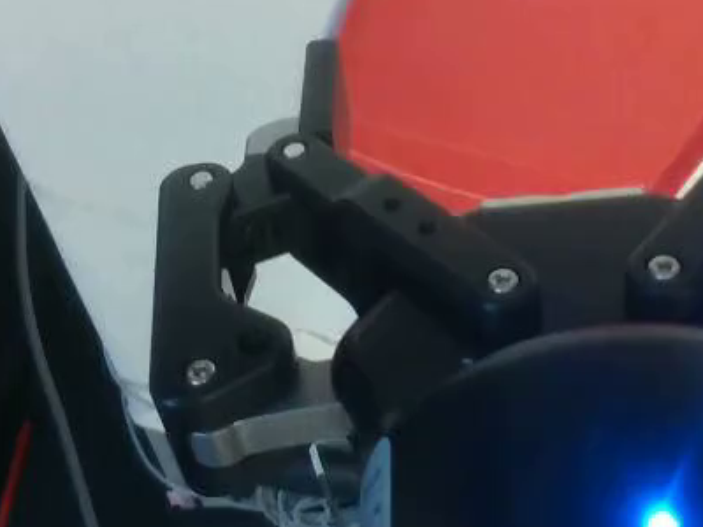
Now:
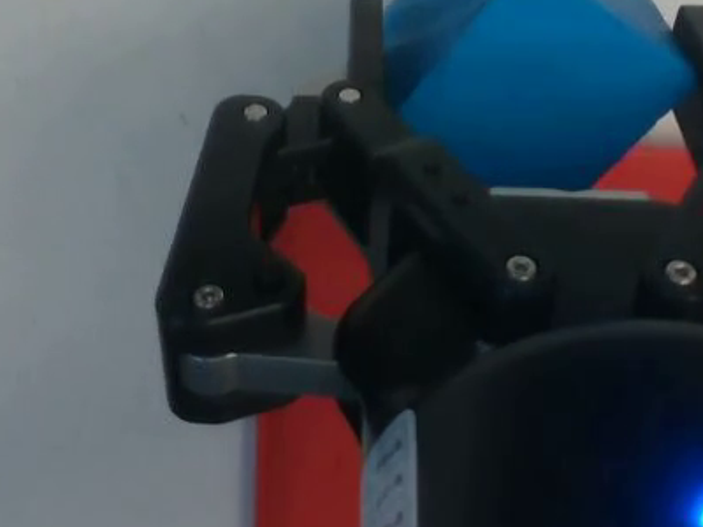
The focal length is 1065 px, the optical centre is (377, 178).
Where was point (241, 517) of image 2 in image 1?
out of view
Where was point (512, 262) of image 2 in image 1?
moved
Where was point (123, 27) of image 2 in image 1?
out of view
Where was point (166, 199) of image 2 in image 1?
out of view
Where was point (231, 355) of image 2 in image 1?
moved
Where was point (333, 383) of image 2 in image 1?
on the gripper
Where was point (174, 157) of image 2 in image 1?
out of view
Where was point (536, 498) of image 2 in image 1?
on the gripper
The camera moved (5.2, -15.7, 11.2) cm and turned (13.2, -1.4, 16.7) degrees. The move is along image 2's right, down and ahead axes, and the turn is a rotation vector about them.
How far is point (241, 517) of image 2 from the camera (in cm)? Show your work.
In image 1: out of view, so can't triangulate
Depth ≈ 50.6 cm
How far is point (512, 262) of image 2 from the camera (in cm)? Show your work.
In image 1: it moved, so can't triangulate
Depth ≈ 13.5 cm
